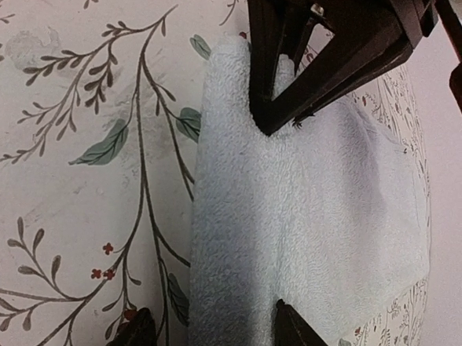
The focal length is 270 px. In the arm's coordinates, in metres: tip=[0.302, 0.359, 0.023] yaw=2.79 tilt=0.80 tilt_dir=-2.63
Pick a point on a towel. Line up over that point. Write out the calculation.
Towel: pixel (309, 213)
Where the gripper would land: (206, 314)
Offset right in the image ~ 0.071 m
Offset up in the image ~ 0.040 m
Image right, in the arm's axes = (cos(yaw), sin(yaw)) = (cos(2.79), sin(2.79)) = (-0.939, 0.344)
Image up, in the arm's axes = (-sin(yaw), cos(yaw)) = (-0.344, -0.939)
Move = offset right * image right + offset up * image up = 0.071 * (-0.939, 0.344) + 0.040 * (-0.344, -0.939) = (-0.080, -0.013) m
New position = tip + move = (0.302, 0.359) + (-0.080, -0.013) = (0.222, 0.346) m
Length of the move = sqrt((-0.080)**2 + (-0.013)**2) = 0.081 m
Lined up to begin with (within 0.02 m)? 0.081 >= 0.02, so no
